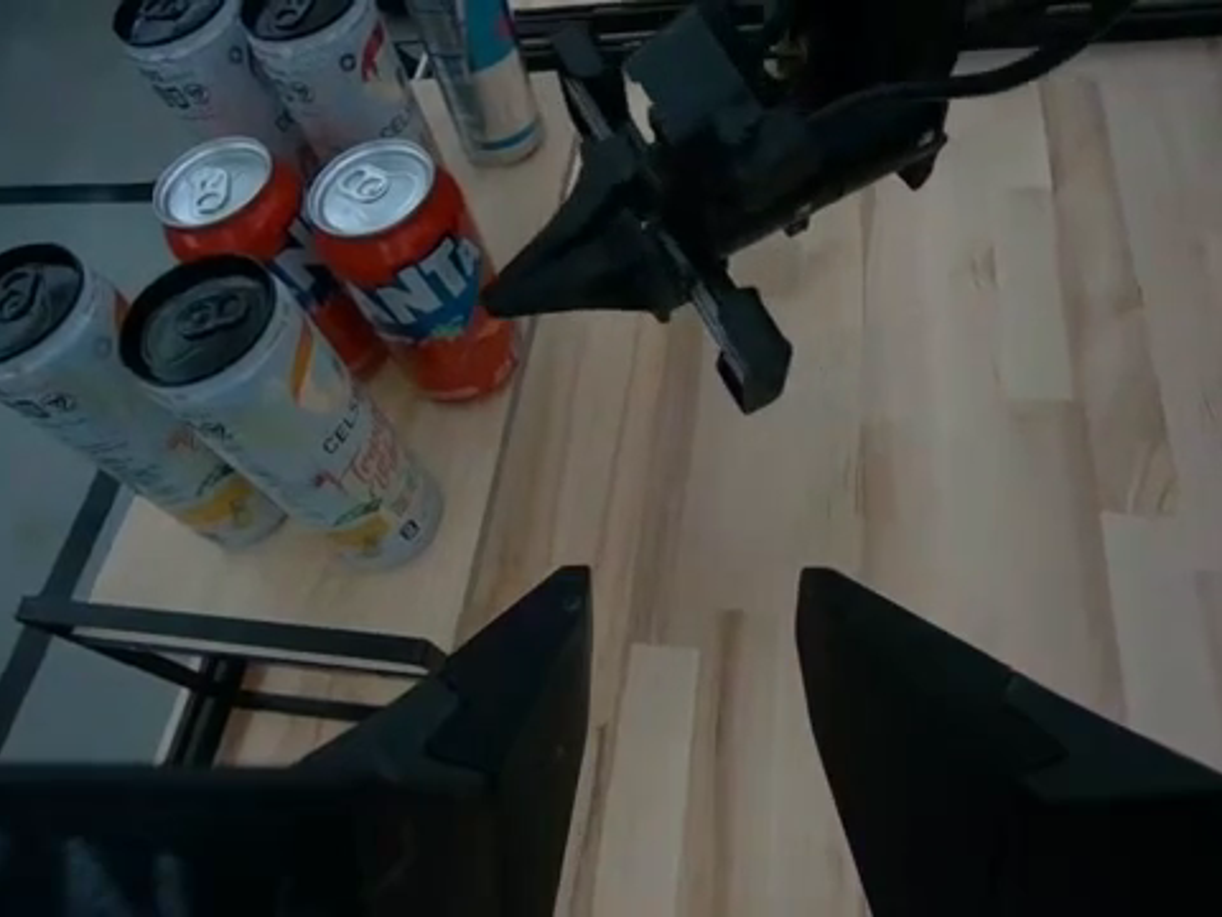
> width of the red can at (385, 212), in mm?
approx. 59 millimeters
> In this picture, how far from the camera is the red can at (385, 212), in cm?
approx. 32.9 centimeters
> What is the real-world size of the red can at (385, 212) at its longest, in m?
approx. 0.123 meters
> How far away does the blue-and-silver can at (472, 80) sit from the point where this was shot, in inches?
approx. 18.1 inches
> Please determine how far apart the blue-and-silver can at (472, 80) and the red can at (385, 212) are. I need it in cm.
approx. 17.3 centimeters
